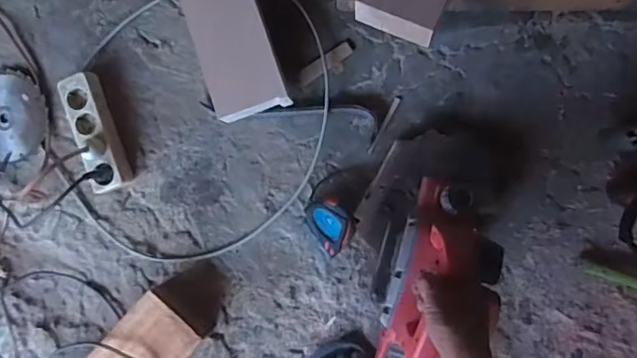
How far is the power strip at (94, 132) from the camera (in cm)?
89.8
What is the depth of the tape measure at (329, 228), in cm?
83.9
